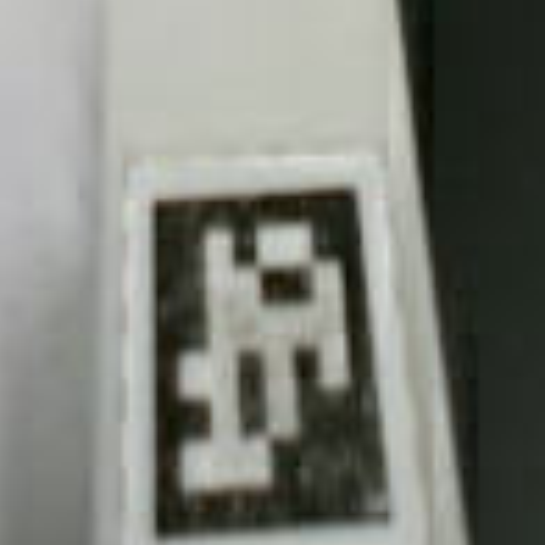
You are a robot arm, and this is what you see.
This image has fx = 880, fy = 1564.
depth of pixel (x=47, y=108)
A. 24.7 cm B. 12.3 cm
B. 12.3 cm
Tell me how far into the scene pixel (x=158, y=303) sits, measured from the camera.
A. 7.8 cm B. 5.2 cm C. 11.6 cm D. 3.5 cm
A. 7.8 cm
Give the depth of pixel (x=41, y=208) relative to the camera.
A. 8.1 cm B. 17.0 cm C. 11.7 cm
C. 11.7 cm
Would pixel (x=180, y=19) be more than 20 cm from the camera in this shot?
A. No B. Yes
A. No
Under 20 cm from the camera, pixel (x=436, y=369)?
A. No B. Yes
B. Yes
